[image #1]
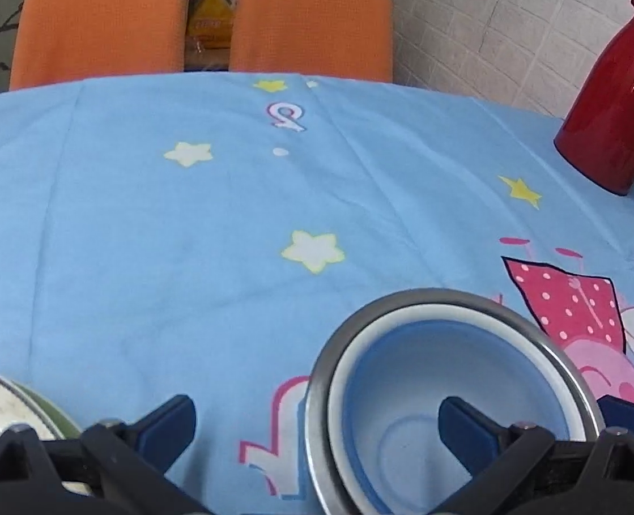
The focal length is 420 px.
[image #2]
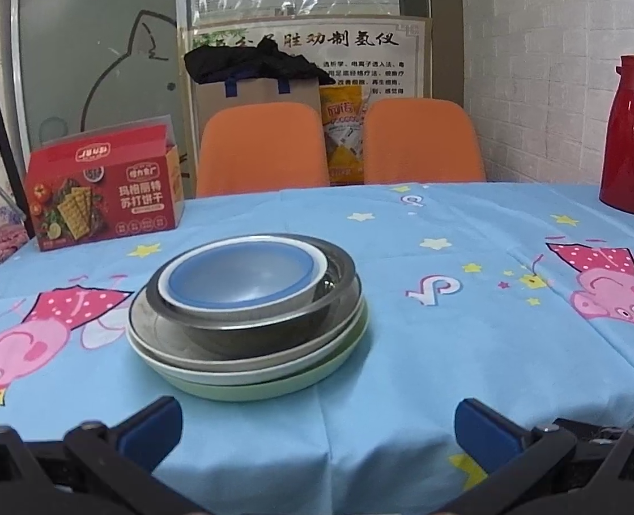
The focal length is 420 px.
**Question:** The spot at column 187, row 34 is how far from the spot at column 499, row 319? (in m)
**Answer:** The vector from the spot at column 499, row 319 to the spot at column 187, row 34 has a length of 1.520 metres.

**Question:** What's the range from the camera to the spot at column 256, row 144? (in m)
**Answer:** The camera is separated from the spot at column 256, row 144 by 1.097 metres.

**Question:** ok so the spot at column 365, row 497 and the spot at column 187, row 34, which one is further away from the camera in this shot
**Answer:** Looking at the spot at column 365, row 497 and the spot at column 187, row 34, the one further back is the spot at column 187, row 34.

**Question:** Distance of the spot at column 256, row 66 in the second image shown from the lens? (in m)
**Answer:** The picture puts the spot at column 256, row 66 in the second image shown at a depth of 1.279 metres.

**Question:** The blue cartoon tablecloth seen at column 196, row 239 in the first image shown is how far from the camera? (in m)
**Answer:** Measured from the camera, the blue cartoon tablecloth seen at column 196, row 239 in the first image shown is 0.245 metres away.

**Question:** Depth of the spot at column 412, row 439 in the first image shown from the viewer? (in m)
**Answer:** The distance from the camera to the spot at column 412, row 439 in the first image shown is 0.175 metres.

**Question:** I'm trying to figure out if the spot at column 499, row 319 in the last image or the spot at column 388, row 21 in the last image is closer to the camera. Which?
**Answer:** Of the spot at column 388, row 21 in the last image and the spot at column 499, row 319 in the last image, the one nearer the lens is the spot at column 499, row 319 in the last image.

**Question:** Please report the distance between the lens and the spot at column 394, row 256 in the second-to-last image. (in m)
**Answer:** The z-distance from the camera to the spot at column 394, row 256 in the second-to-last image is 0.268 metres.

